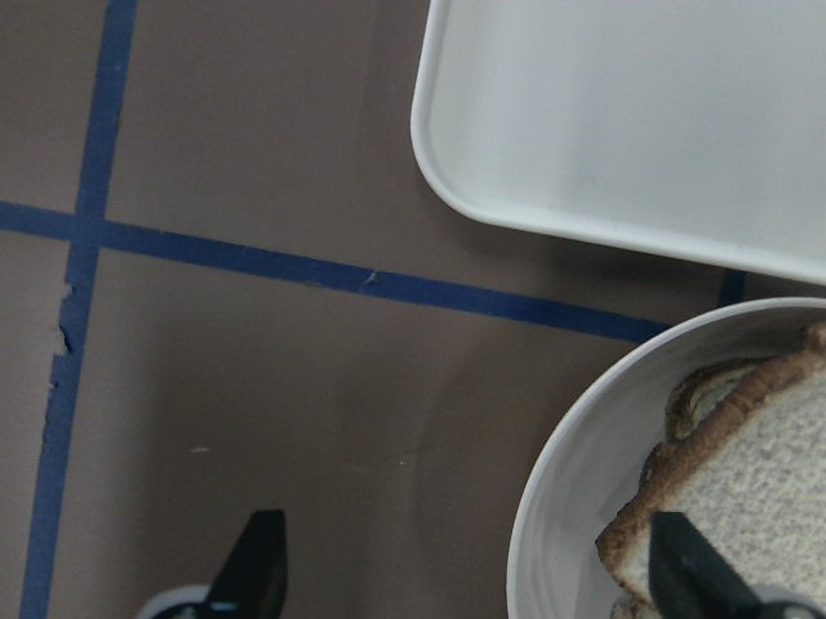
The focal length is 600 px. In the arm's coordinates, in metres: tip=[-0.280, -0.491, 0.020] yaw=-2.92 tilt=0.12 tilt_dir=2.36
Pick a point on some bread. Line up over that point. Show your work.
Bread: at (744, 476)
Going straight down, the gripper lands at: (449, 472)
Error right in the image: about 0.083 m
Error up in the image: about 0.007 m
Image right, in the arm's axes = (cos(yaw), sin(yaw)) = (cos(-2.92), sin(-2.92)) = (-0.976, -0.220)
Image up, in the arm's axes = (-sin(yaw), cos(yaw)) = (0.220, -0.976)
Move = error right * image right + error up * image up = 0.083 * (-0.976, -0.220) + 0.007 * (0.220, -0.976) = (-0.079, -0.025) m
Goal = tip + move = (-0.280, -0.491) + (-0.079, -0.025) = (-0.359, -0.516) m
Distance to move = sqrt((-0.079)^2 + (-0.025)^2) = 0.083 m
Lined up before moving (within 0.02 m)? 0.083 >= 0.02, so no
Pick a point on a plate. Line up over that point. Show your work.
Plate: at (584, 477)
Going straight down, the gripper lands at: (449, 472)
Error right in the image: about 0.043 m
Error up in the image: about -0.002 m
Image right, in the arm's axes = (cos(yaw), sin(yaw)) = (cos(-2.92), sin(-2.92)) = (-0.976, -0.220)
Image up, in the arm's axes = (-sin(yaw), cos(yaw)) = (0.220, -0.976)
Move = error right * image right + error up * image up = 0.043 * (-0.976, -0.220) + (-0.002) * (0.220, -0.976) = (-0.042, -0.008) m
Goal = tip + move = (-0.280, -0.491) + (-0.042, -0.008) = (-0.322, -0.499) m
Distance to move = sqrt((-0.042)^2 + (-0.008)^2) = 0.043 m
Lined up before moving (within 0.02 m)? 0.043 >= 0.02, so no
